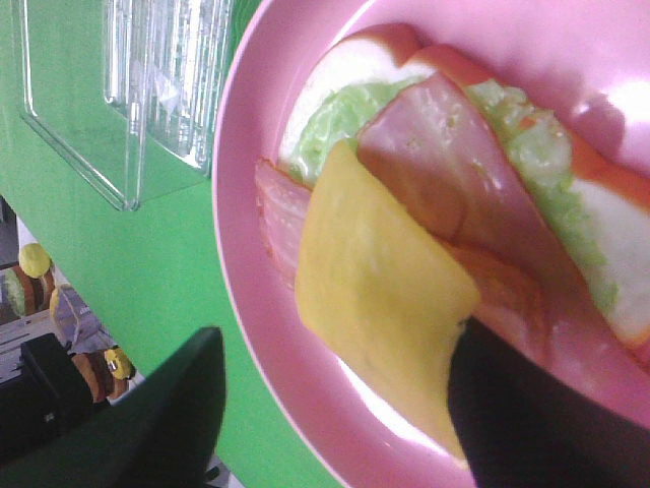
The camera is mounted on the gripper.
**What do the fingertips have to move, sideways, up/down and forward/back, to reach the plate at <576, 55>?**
right: 6.8 cm, up: 6.6 cm, forward: 4.1 cm

